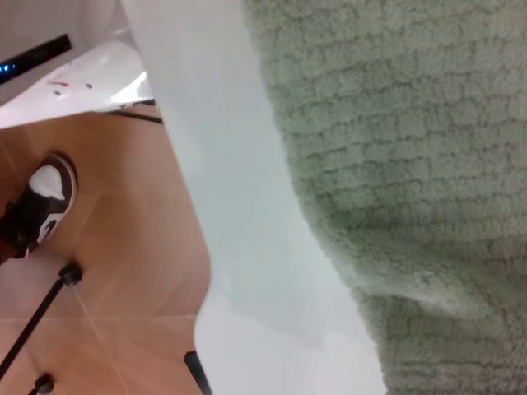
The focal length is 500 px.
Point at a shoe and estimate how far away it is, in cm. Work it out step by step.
Position in the image: (41, 202)
Opposite edges: (10, 243), (72, 165)
Span in pixels = sqrt((72 - 10)^2 + (243 - 165)^2) = 100 px
Real span ≈ 23.2 cm
Distance from the camera = focal length * real span / span in pixels = 500 * 23.2 / 100 = 116.0 cm
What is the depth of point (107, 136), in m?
1.056
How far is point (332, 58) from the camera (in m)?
0.153
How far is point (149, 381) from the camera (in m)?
1.425
